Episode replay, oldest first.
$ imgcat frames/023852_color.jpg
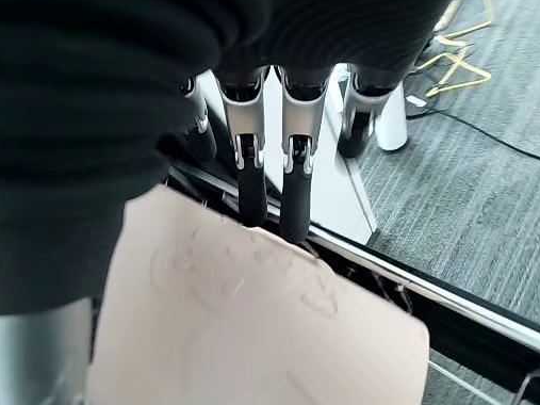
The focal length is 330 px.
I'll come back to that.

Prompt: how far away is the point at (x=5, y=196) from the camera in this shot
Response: About 4.7 centimetres

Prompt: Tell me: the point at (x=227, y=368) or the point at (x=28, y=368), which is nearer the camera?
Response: The point at (x=28, y=368)

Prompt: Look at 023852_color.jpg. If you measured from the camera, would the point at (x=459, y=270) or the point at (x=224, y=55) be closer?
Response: The point at (x=224, y=55)

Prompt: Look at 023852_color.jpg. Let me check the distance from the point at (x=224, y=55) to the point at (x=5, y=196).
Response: About 5.2 centimetres

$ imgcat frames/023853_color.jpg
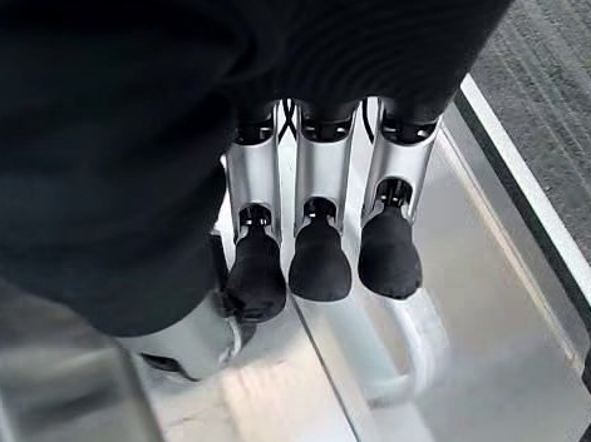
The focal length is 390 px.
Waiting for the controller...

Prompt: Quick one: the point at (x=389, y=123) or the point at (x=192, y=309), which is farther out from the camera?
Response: The point at (x=389, y=123)

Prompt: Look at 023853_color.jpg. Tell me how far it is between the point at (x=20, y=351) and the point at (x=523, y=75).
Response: About 67.7 centimetres

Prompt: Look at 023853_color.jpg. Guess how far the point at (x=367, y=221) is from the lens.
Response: About 14.0 centimetres

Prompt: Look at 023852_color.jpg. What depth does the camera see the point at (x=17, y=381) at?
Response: About 6.9 centimetres

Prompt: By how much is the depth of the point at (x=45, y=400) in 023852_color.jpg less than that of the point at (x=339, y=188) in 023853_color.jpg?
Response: 7.2 centimetres

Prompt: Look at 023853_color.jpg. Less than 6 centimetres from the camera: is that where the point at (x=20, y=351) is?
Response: No

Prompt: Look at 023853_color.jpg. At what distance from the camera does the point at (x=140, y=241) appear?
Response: About 6.6 centimetres

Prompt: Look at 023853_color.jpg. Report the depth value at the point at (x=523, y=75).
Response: About 59.9 centimetres

